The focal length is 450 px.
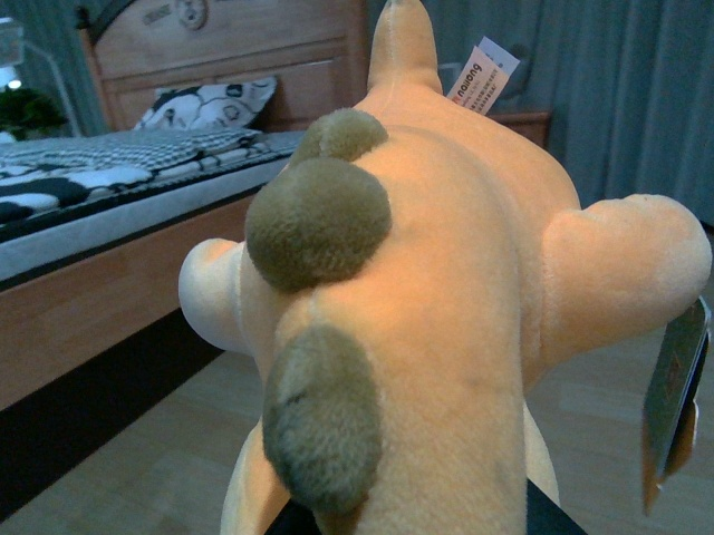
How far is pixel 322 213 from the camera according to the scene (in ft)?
0.21

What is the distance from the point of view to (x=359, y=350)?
0.209 feet

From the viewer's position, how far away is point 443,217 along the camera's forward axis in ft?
0.25

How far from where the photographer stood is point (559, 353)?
0.13 m

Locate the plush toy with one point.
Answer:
[446, 279]

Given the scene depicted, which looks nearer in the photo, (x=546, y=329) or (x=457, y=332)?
(x=457, y=332)

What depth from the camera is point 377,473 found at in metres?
0.06

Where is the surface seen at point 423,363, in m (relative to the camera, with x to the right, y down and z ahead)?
(0.010, 0.013, 0.065)

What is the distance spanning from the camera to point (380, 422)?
6.1cm

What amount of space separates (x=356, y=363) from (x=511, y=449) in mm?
27

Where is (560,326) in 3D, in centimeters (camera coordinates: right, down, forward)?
(5.6, 1.5, 12.2)

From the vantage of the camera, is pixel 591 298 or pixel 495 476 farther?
pixel 591 298

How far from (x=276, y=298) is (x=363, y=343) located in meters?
0.02

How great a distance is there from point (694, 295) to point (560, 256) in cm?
4.1

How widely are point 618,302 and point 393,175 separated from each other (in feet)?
0.26

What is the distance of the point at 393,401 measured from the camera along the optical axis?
63 millimetres

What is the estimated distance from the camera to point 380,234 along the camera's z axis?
0.230 ft
